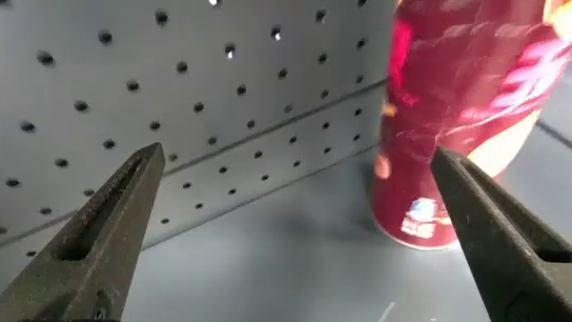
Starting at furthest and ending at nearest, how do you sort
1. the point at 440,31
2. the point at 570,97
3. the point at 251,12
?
the point at 570,97
the point at 251,12
the point at 440,31

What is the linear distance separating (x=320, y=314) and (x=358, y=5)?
0.175m

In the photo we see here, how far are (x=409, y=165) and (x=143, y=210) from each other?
12.6 cm

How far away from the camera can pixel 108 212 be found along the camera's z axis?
94 millimetres

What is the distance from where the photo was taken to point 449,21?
122 millimetres

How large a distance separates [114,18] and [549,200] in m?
0.273

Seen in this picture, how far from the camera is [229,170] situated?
0.234m

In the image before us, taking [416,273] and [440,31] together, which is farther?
[416,273]

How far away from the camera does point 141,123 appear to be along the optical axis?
0.186 metres

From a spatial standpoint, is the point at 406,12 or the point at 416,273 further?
the point at 416,273

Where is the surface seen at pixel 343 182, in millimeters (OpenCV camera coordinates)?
(42, 16, 261)

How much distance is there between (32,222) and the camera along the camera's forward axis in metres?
0.194

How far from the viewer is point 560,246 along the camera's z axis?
0.085 metres

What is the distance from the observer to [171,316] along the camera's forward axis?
20.8 cm

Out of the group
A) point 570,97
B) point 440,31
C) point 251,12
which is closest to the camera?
point 440,31

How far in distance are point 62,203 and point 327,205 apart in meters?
0.167

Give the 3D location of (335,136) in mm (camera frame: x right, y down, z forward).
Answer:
(36, -18, 258)

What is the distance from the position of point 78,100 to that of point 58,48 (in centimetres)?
2.5

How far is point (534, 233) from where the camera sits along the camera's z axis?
0.090m

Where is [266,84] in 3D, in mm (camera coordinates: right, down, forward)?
(-11, -45, 206)

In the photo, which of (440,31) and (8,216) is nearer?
(440,31)

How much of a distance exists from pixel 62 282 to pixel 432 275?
0.649ft

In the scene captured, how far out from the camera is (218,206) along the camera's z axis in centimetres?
24.8
